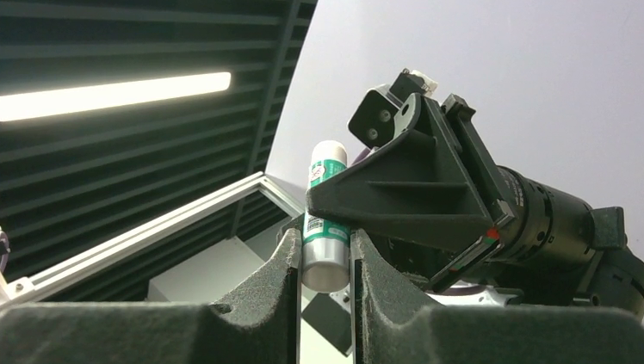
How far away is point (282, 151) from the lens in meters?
0.943

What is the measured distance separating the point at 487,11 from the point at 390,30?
0.167m

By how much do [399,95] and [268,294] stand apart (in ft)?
0.711

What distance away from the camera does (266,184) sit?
978 millimetres

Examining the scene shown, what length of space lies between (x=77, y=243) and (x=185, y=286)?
99.4cm

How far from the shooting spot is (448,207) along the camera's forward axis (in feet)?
0.564

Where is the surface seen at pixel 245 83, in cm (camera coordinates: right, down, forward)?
(-59.5, -76.7, 297.3)

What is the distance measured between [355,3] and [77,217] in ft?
9.246

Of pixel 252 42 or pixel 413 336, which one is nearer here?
pixel 413 336

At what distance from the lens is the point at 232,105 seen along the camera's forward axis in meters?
2.939

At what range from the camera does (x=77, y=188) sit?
8.077 feet

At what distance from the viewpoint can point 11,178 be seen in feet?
7.068

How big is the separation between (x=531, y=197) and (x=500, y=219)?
6.1cm

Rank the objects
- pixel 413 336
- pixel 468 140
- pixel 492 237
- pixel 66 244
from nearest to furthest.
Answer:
pixel 413 336 < pixel 492 237 < pixel 468 140 < pixel 66 244

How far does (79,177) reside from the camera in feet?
8.244

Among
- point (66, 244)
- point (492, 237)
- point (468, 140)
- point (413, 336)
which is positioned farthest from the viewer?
point (66, 244)

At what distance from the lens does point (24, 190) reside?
2318mm

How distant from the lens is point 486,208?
16.4 centimetres

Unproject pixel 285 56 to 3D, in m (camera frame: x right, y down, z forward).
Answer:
(-0.285, -0.984, 2.977)

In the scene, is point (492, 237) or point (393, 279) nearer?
point (393, 279)

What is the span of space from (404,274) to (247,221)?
148.74 inches

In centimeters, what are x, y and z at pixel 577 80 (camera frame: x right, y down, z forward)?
(37.5, -14.9, 53.9)

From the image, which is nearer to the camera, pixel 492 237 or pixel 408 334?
pixel 408 334
